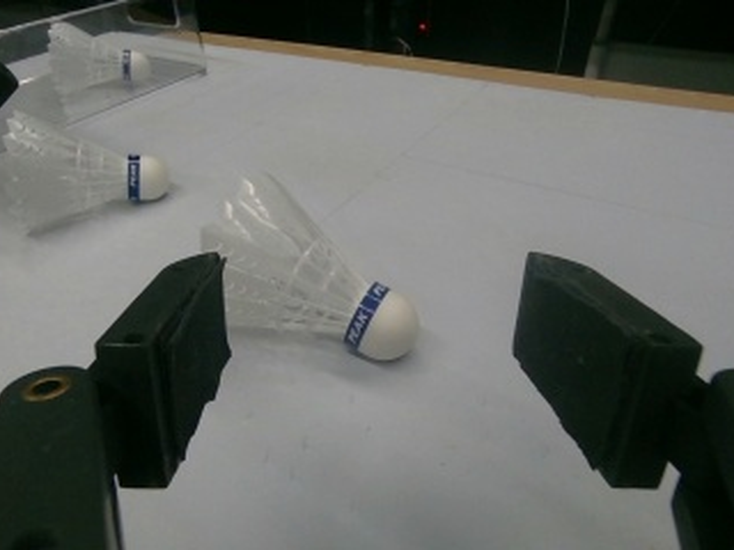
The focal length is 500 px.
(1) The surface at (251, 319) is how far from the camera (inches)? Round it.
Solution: That's 7 inches.
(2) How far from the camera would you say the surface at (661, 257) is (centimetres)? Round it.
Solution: 23 centimetres or so.
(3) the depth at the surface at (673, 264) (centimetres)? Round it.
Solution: The surface at (673, 264) sits about 22 centimetres away.
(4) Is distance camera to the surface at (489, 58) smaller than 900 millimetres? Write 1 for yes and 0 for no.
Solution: 0
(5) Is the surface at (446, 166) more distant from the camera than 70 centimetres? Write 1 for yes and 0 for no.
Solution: 0
